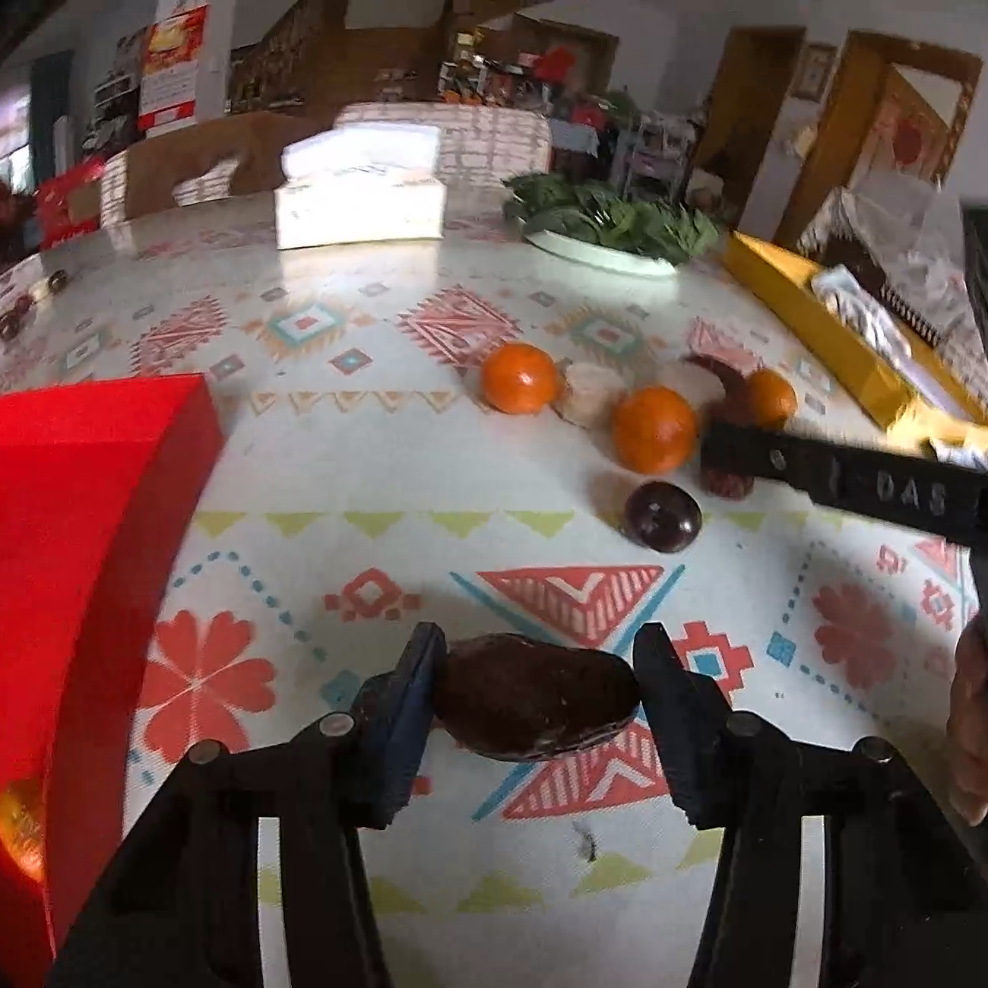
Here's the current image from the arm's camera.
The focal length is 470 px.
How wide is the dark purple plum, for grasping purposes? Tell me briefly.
Probably around 2.8cm.
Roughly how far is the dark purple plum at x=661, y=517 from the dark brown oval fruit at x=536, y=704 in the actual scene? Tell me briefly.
I'd say 8.3cm.
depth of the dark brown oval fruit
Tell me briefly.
9.4cm.
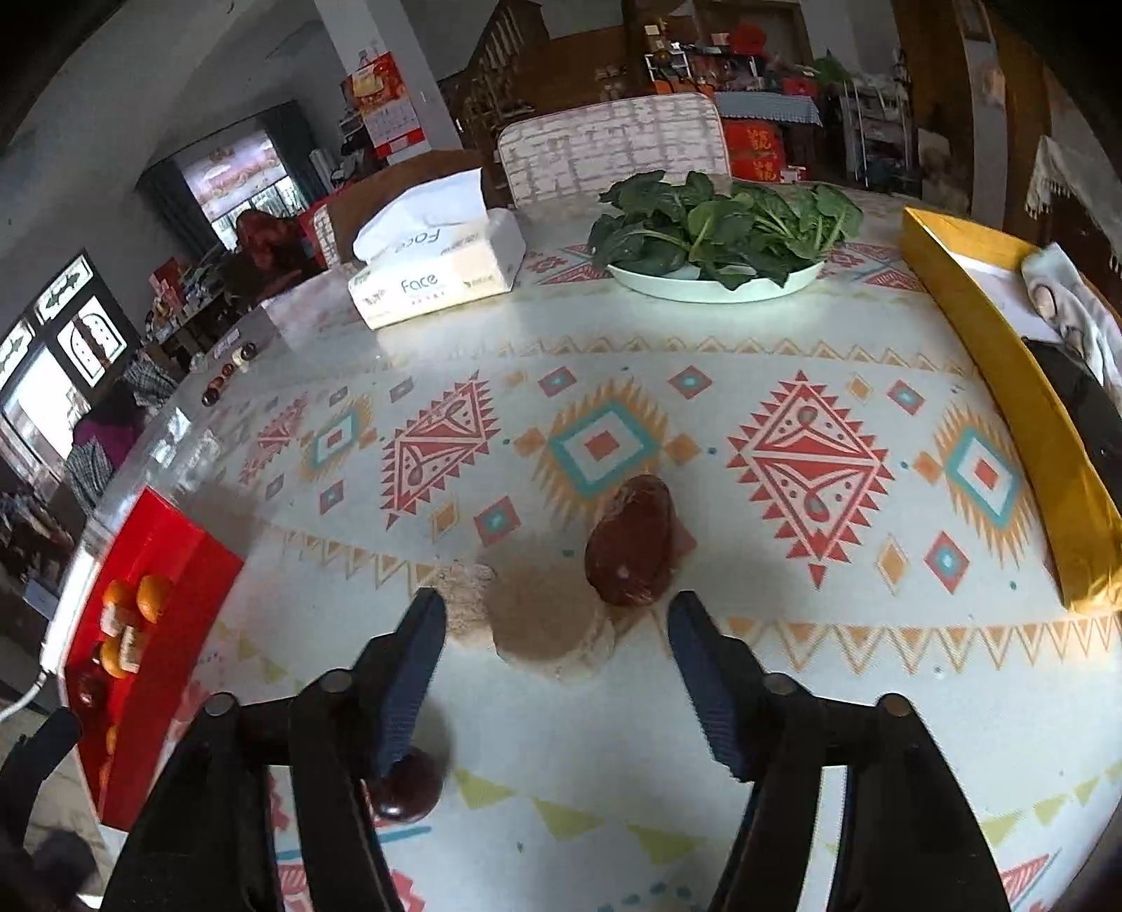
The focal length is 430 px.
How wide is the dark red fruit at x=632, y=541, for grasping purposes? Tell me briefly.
Probably around 2.8cm.
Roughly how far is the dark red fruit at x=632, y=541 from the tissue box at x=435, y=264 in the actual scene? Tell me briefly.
I'd say 27.2cm.
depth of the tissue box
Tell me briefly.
28.9cm.
